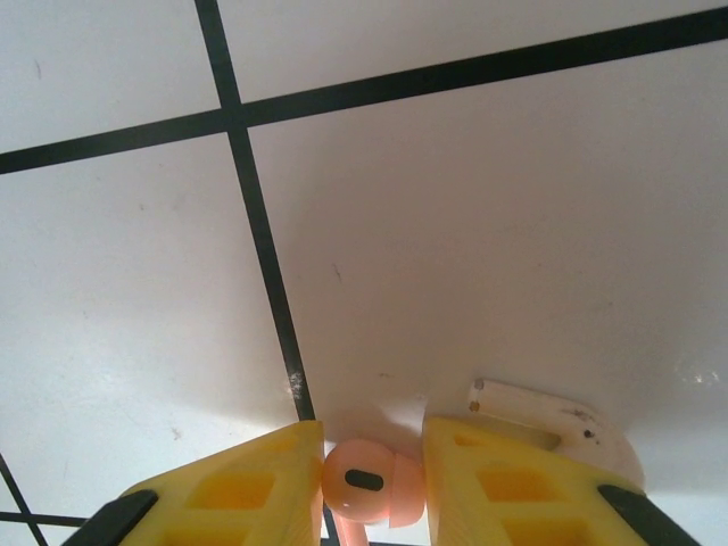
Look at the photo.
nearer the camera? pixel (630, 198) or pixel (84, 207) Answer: pixel (630, 198)
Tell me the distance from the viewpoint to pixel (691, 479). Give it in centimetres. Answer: 8.2 centimeters
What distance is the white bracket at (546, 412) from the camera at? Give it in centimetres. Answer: 8.1 centimeters
